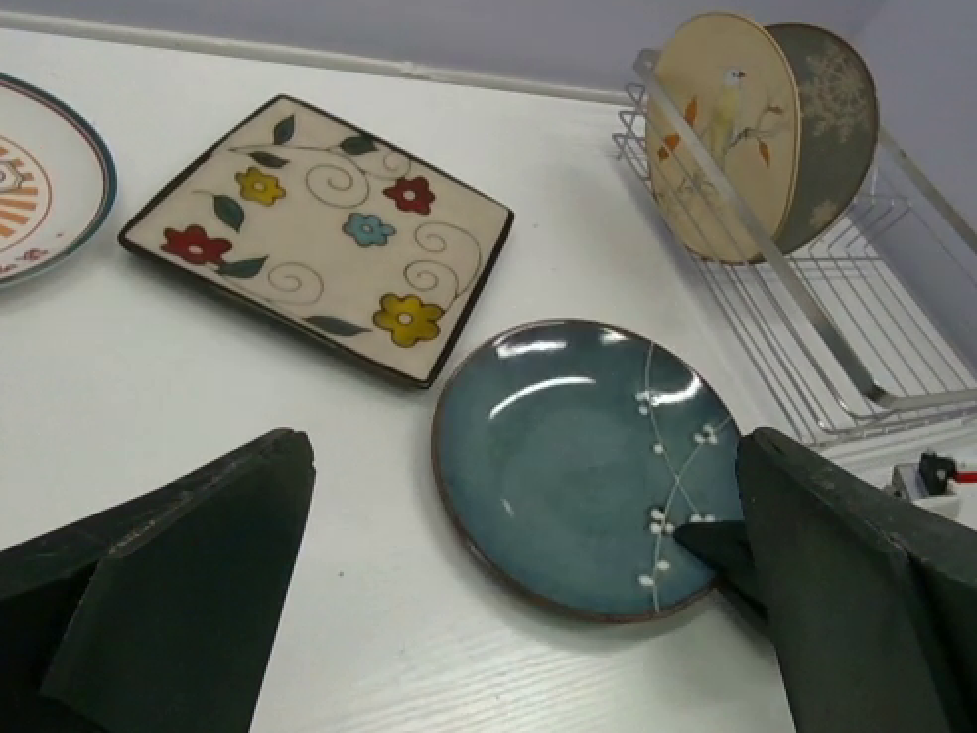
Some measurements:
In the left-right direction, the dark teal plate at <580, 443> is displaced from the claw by 2.5 cm to the right.
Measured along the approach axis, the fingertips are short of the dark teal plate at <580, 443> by 19.9 cm.
